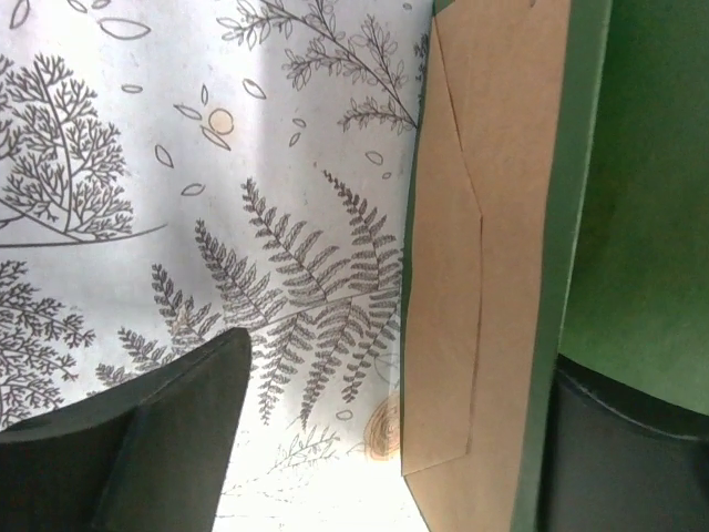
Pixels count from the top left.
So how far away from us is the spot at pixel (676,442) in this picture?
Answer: 5.8 centimetres
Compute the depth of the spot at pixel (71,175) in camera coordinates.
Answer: 12.4 centimetres
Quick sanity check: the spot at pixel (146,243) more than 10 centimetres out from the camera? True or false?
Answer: true
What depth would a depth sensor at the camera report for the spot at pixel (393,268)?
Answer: 19.9 centimetres
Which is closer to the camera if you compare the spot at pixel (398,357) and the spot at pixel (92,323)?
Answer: the spot at pixel (92,323)
